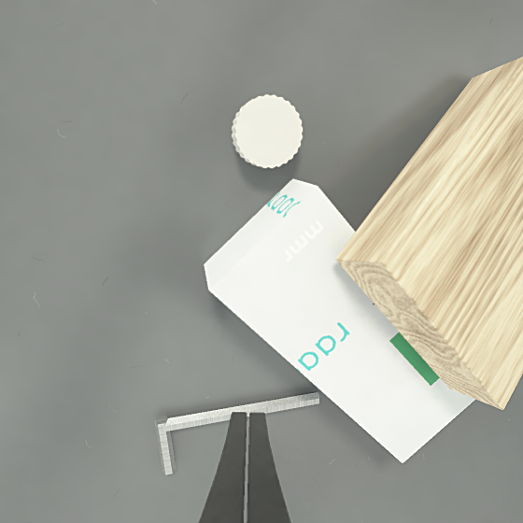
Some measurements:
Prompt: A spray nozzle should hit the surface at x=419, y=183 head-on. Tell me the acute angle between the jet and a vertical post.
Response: around 90°

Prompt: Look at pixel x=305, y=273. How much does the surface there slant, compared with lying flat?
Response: around 0°

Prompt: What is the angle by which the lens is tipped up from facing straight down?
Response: around 21°

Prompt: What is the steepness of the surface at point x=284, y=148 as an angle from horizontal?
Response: around 0°

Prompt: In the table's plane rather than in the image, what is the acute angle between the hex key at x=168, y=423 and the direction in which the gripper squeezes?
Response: around 5°

